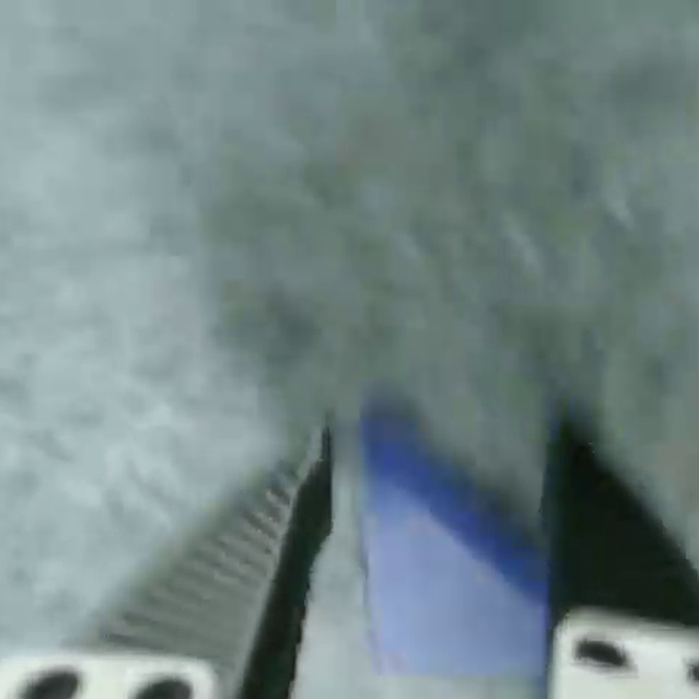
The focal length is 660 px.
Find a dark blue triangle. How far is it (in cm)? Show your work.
Position in the image: (456, 578)
Opposite edges: (366, 545), (532, 542)
Size in pixels = √((532 − 366)² + (545 − 542)²) = 166 px
Real size ≈ 3.0 cm
Depth = focal length × real size ÷ size in pixels = 660 × 3.0 ÷ 166 = 11.9 cm
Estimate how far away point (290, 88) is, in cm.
10.3
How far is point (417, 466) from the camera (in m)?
0.115
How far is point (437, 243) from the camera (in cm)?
10.9
